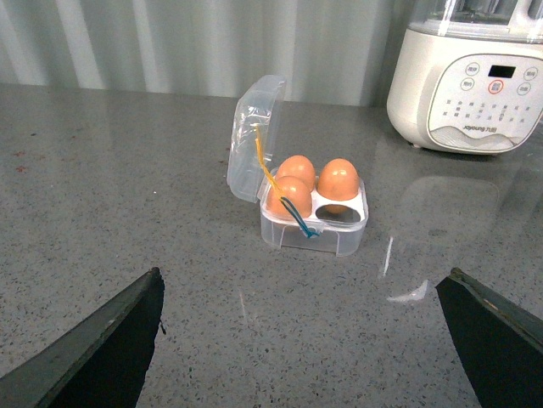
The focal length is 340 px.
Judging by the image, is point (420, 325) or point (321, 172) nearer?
point (420, 325)

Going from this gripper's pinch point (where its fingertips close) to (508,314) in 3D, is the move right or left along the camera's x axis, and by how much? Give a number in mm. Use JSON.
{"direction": "right", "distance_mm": 46}

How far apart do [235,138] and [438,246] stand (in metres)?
0.22

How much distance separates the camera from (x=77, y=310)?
0.24m

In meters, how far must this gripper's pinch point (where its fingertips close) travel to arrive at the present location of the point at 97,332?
0.06

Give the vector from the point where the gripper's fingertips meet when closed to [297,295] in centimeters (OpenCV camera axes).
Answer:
(1.2, 4.7, 16.6)

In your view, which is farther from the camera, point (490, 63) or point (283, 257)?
point (490, 63)

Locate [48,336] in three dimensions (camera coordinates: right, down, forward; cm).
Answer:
(-15.0, 8.6, 22.7)

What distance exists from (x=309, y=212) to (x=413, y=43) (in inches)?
14.15

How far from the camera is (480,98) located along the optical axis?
0.45 metres

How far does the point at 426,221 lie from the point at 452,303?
29.6 cm

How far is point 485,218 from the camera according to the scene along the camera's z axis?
14.85 inches

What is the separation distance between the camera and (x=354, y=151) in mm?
517

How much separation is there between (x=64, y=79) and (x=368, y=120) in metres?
0.67

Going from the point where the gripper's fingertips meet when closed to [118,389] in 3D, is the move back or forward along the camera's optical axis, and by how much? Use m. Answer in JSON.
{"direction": "back", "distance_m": 0.026}

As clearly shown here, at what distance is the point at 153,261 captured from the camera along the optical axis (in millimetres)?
292

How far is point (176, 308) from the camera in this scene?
25.1 cm

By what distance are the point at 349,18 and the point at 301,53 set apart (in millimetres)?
111

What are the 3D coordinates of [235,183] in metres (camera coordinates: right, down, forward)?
(-0.030, -0.022, 0.288)

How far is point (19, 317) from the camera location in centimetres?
23.8

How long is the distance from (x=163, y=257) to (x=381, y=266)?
0.633 feet

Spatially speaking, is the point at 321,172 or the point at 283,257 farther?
the point at 321,172

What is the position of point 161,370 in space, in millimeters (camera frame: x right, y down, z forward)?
(-68, 101, 210)

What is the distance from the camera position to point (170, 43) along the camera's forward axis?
0.70m

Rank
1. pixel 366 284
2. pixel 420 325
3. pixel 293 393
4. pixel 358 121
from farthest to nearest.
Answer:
1. pixel 358 121
2. pixel 366 284
3. pixel 420 325
4. pixel 293 393

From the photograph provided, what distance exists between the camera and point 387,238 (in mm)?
337

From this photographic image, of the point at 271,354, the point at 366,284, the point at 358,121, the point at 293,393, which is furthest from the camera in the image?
the point at 358,121
